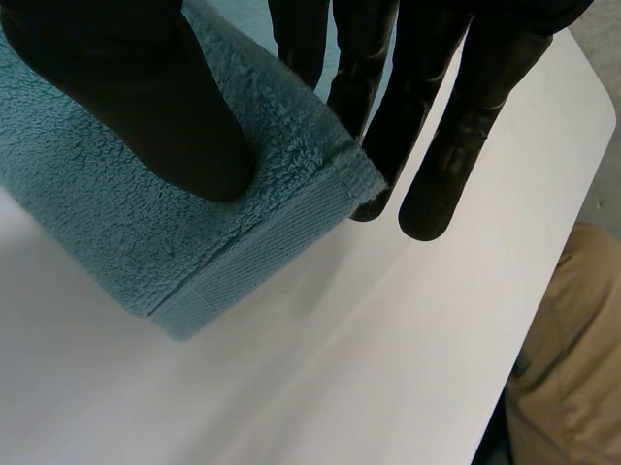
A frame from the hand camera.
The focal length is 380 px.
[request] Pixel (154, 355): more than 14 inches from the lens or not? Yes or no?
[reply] No
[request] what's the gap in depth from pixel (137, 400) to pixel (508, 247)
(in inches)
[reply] 6.4 inches behind.
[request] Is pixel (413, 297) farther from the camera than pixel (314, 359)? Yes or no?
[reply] Yes
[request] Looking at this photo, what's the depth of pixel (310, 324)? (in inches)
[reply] About 8.3 inches.
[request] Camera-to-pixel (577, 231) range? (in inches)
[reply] It's 21.1 inches away.
